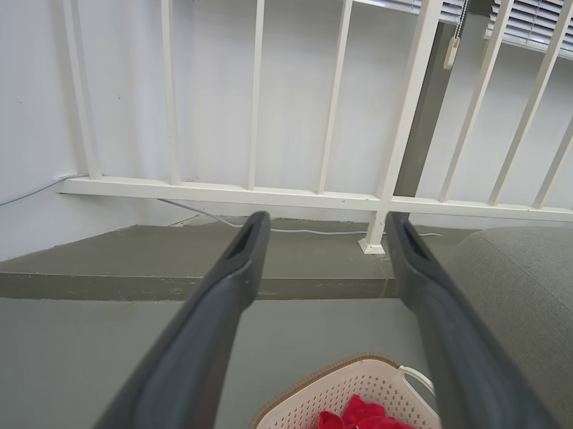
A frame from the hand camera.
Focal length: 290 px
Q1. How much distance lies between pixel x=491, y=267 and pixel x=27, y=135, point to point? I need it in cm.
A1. Looks like 101.9 centimeters.

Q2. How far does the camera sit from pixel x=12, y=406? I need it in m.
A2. It's about 0.532 meters away.

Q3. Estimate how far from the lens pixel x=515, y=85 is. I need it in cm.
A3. Depth: 89.2 centimeters.

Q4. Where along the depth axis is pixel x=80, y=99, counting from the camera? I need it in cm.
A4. Depth: 68.2 centimeters.

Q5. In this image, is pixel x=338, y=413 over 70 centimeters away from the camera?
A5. no

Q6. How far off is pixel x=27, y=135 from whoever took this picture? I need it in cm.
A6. Depth: 67.5 centimeters.

